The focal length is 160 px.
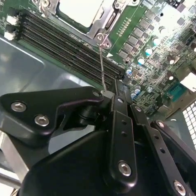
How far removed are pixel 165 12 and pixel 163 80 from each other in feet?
0.277

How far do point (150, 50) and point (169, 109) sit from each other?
83 mm

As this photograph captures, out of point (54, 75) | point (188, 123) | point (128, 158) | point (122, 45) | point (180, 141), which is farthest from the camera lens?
point (54, 75)

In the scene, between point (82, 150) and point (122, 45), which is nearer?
point (82, 150)

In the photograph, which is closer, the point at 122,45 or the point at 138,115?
the point at 138,115

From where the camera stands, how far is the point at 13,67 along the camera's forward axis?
192 mm

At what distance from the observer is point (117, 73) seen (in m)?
0.217

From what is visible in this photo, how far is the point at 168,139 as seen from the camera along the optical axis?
10.4cm

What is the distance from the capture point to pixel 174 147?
0.329 ft

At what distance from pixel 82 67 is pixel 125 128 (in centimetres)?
15.1

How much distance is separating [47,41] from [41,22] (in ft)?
0.076

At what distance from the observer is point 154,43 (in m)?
0.180

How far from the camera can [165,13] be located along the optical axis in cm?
16.7

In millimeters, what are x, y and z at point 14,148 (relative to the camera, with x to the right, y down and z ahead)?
(-35, 21, 69)

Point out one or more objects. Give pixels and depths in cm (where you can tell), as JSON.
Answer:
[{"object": "thin wire socket lever", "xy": [102, 64]}, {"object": "cpu", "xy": [78, 10], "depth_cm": 17.6}]

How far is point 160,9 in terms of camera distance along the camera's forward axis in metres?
0.166

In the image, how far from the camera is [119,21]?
18.1 cm

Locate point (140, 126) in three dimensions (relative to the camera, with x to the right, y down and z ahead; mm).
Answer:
(28, 18, 103)
